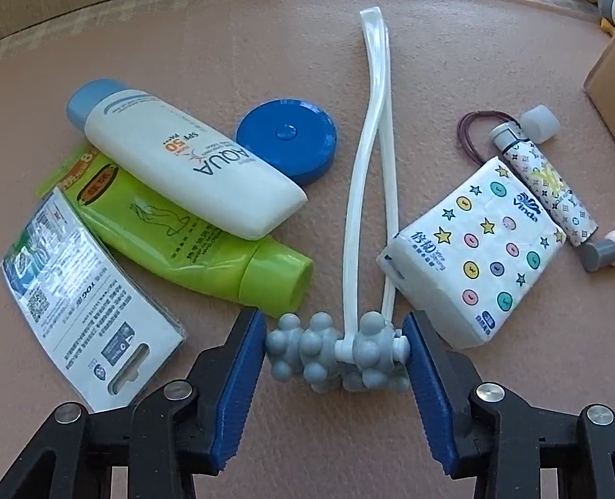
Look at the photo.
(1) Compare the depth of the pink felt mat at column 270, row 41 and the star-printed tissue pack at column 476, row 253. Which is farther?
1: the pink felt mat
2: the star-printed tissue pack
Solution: 1
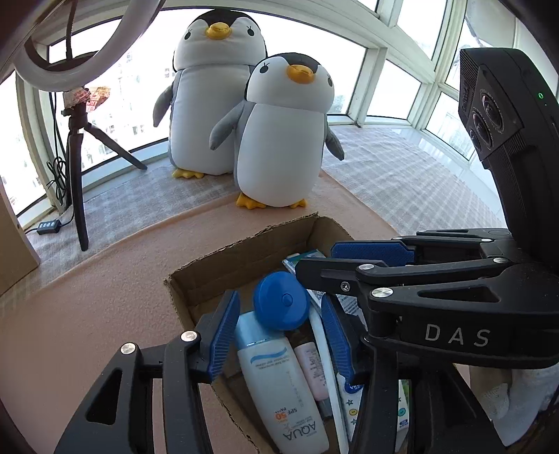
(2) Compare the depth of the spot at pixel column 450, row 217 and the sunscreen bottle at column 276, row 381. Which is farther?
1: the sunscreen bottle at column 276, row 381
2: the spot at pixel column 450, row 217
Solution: 2
